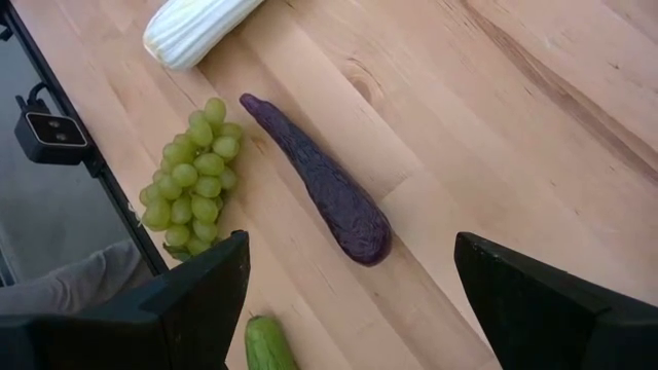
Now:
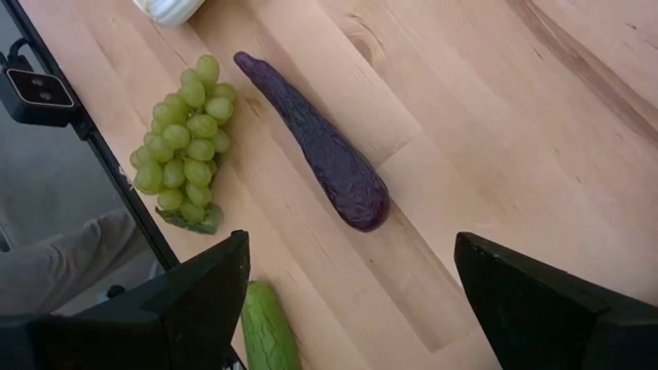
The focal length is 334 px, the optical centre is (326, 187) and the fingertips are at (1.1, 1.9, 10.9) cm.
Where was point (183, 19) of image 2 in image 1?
[192, 64]
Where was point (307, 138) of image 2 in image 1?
[311, 175]
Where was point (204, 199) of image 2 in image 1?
[210, 235]
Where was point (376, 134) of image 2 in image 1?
[377, 170]
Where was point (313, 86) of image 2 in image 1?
[315, 125]
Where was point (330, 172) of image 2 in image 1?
[333, 207]
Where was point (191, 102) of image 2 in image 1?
[199, 141]
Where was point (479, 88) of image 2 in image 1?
[475, 125]
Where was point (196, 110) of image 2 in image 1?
[204, 149]
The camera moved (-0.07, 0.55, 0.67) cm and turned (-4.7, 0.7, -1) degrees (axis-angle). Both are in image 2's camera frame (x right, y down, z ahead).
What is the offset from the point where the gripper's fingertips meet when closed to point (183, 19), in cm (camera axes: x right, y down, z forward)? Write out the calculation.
Same point in image 1: (192, 64)
Lens distortion: small, but the parallax is too slight for a reliable depth
Depth by eye ~ 26.8 cm
Right of the camera ~ -11.6 cm
Down from the camera ~ -13.7 cm
From the fingertips = (right, down, depth) - fingertips = (-11.6, -13.7, 26.8) - (1.1, 1.9, 10.9) = (-12.7, -15.6, 15.9) cm
Would closing now pinch that exact spot? no
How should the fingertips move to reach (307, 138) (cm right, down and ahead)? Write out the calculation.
Same point in image 1: (311, 175)
Lens distortion: small
With the camera's turn undone = (311, 175) rotated by (4.7, -0.7, 1) degrees = (307, 147)
Disparity in y = 147 - 138 = 9 px, too small to triangulate
Depth by eye ~ 22.7 cm
Right of the camera = (x - centre x) * depth / focal length = (307 - 326) * 22.7 / 334 = -1.3 cm
Down from the camera = (y - centre y) * depth / focal length = (138 - 187) * 22.7 / 334 = -3.3 cm
From the fingertips = (right, down, depth) - fingertips = (-1.3, -3.3, 22.7) - (1.1, 1.9, 10.9) = (-2.4, -5.2, 11.8) cm
Would closing now pinch that exact spot? no
